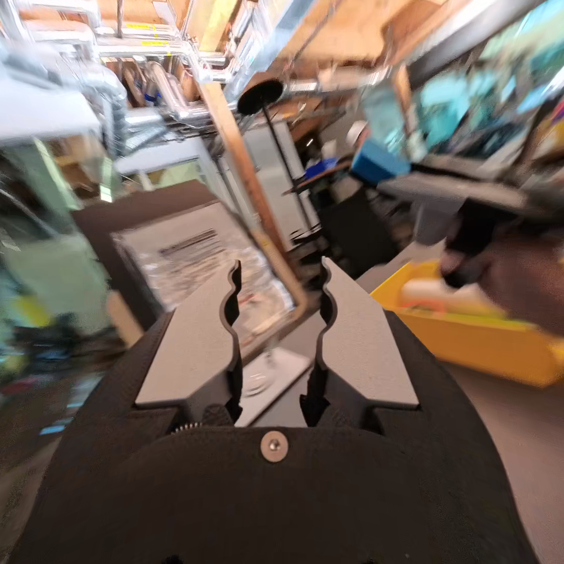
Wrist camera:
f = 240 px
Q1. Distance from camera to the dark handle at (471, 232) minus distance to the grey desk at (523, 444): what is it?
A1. approx. -7.9 centimeters

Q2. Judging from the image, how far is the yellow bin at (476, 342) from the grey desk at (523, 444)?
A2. approx. 12.8 centimeters

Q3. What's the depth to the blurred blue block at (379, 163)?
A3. approx. 19.5 centimeters

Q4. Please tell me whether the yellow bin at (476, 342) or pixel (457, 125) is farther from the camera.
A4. pixel (457, 125)

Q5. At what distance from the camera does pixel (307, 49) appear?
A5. approx. 373.9 centimeters

